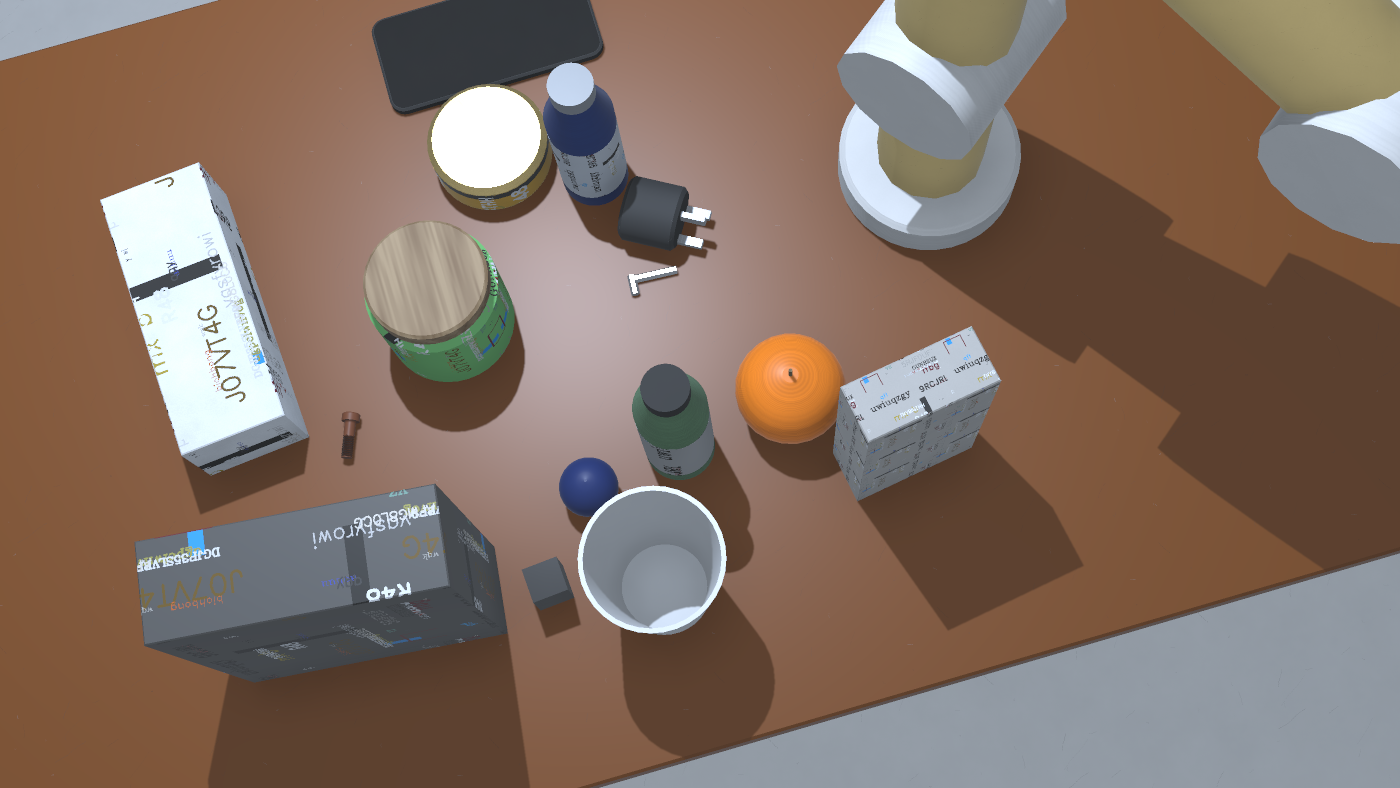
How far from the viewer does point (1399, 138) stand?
2.707ft

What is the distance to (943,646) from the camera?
110.4 centimetres

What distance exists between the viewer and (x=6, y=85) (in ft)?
4.09

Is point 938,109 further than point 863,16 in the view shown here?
No

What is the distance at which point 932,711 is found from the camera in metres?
1.98

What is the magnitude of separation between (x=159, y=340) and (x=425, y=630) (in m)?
0.27

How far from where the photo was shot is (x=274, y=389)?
3.641ft

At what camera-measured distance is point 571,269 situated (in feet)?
3.89

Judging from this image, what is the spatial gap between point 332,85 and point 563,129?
23.8 centimetres

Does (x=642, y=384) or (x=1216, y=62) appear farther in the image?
(x=1216, y=62)

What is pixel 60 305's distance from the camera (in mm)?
1199

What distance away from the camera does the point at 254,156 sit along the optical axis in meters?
1.22

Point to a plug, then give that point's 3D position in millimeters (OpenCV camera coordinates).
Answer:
(658, 215), at (-28, -122, 1153)

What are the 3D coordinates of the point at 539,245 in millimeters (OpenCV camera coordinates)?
(-114, -105, 1193)

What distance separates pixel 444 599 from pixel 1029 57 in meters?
0.47

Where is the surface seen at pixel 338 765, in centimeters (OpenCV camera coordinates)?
(-23.7, 24.3, 110.3)

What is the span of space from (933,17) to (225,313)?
1.687 ft

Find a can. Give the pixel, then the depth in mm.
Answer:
(489, 146), 1177 mm

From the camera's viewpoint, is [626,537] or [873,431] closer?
[873,431]
